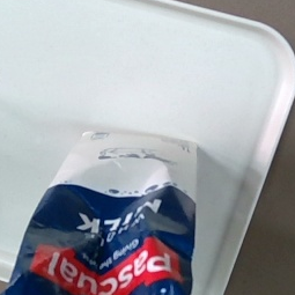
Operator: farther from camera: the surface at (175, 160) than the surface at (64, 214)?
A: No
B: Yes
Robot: B
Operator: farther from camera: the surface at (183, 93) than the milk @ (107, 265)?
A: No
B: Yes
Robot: B
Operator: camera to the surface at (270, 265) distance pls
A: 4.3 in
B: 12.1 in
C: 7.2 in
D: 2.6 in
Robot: B
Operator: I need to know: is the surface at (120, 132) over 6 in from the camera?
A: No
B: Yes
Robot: B
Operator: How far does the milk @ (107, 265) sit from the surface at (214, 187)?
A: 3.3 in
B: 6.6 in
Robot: B
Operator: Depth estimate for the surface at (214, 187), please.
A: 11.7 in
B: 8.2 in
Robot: A
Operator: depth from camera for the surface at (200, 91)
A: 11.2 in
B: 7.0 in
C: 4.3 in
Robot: A
